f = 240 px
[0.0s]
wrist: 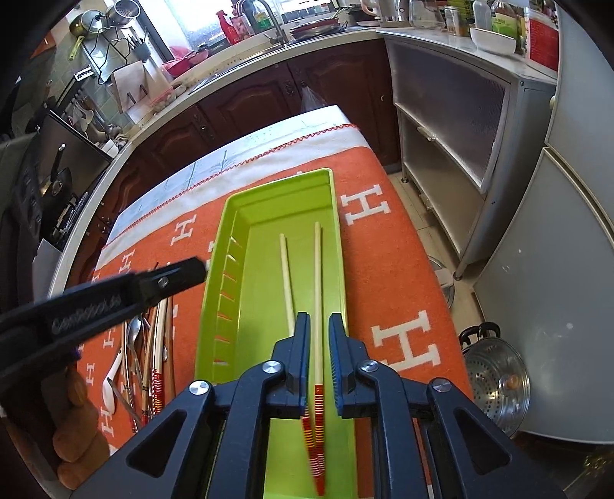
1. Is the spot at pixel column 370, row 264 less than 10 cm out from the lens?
no
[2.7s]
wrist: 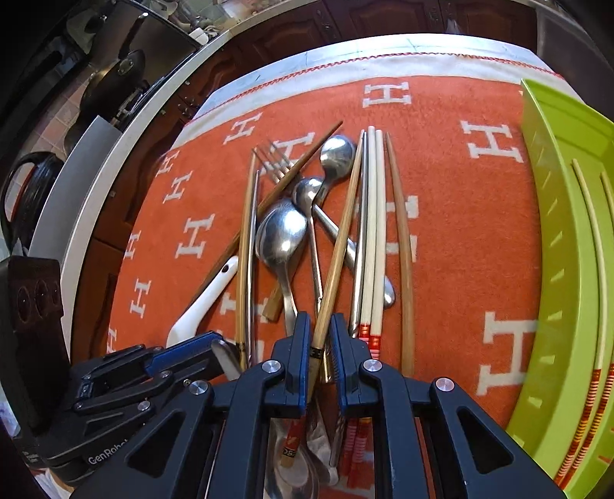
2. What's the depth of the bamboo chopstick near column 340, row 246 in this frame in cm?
13.6 cm
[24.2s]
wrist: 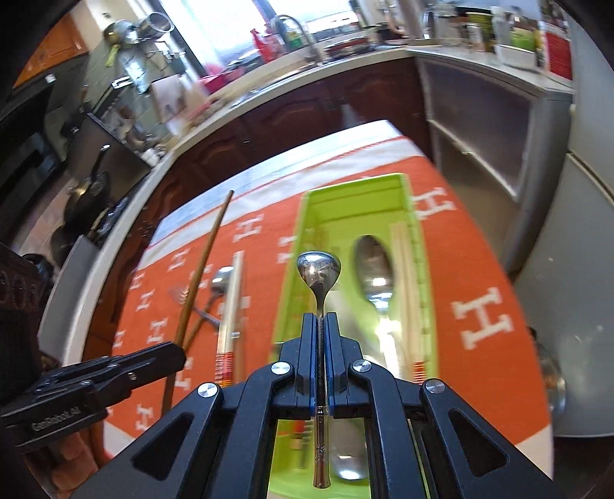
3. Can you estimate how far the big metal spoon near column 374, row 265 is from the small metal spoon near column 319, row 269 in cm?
9.3 cm
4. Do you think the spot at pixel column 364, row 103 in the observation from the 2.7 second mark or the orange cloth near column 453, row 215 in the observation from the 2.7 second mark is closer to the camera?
the orange cloth near column 453, row 215 in the observation from the 2.7 second mark
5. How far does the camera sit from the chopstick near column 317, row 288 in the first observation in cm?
20.2 cm
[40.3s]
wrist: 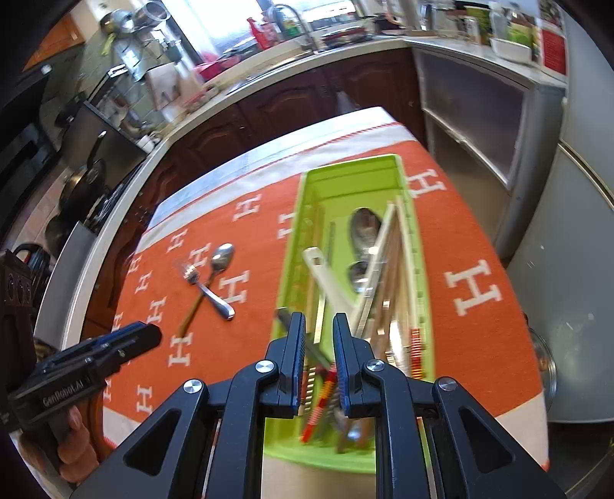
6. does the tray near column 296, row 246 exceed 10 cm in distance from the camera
yes
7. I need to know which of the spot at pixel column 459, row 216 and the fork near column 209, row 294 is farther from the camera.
the fork near column 209, row 294
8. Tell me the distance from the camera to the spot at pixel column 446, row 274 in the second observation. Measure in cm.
11.5 cm
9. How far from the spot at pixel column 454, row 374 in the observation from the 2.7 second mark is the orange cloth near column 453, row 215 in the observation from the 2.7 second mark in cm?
9.1 cm
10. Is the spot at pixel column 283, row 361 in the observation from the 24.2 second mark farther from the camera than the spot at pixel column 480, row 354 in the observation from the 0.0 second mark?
no
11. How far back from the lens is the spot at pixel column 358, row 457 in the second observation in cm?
9.4 cm
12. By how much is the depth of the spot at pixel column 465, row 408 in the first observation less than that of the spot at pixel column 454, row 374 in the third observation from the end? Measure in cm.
4.4 cm
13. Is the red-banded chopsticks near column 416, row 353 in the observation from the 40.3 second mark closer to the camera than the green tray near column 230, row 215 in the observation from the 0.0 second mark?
yes
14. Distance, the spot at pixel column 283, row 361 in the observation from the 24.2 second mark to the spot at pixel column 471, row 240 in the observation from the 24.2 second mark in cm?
22.1 cm
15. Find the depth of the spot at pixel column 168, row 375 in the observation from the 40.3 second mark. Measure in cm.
24.8 cm
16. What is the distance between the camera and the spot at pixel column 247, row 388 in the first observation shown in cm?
6.7 cm
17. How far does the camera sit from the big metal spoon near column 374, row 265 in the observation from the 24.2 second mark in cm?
21.2 cm
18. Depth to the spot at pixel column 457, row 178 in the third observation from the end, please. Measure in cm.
12.8 cm
